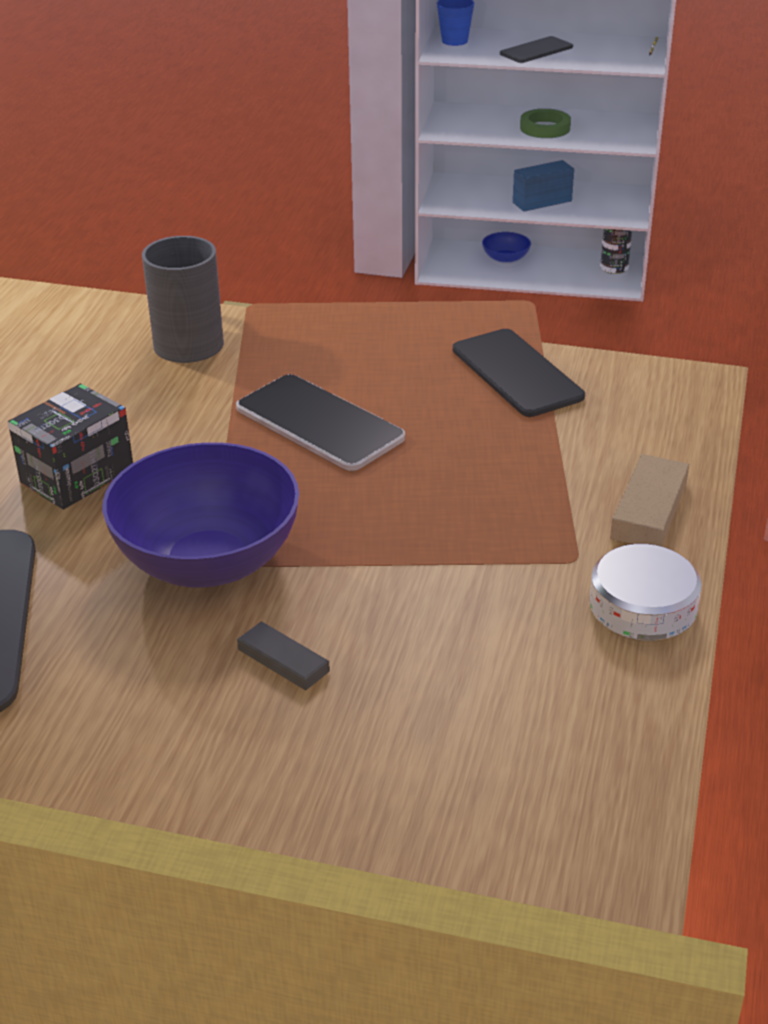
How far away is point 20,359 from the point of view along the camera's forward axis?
1.476m

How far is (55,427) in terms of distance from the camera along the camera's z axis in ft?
4.111

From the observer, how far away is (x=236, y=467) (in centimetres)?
124.4

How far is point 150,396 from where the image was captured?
55.82 inches

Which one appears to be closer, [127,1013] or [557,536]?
[127,1013]

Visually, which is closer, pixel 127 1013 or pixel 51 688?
pixel 127 1013

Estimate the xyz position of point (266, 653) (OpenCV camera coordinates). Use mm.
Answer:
(-89, 107, 1101)

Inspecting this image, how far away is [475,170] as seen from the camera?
3395mm

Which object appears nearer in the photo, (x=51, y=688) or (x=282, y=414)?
(x=51, y=688)

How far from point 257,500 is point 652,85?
2284 millimetres

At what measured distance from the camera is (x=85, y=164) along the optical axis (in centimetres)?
390.5

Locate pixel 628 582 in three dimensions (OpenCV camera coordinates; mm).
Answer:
(190, 55, 1130)

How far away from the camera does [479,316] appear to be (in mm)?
1535

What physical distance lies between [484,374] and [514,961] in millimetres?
951

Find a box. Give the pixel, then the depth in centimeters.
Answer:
(649, 501), 123.4 centimeters

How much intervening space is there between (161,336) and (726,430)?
22.13 inches

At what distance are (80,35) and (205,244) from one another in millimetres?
3604

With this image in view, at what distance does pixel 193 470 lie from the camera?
124.7 centimetres
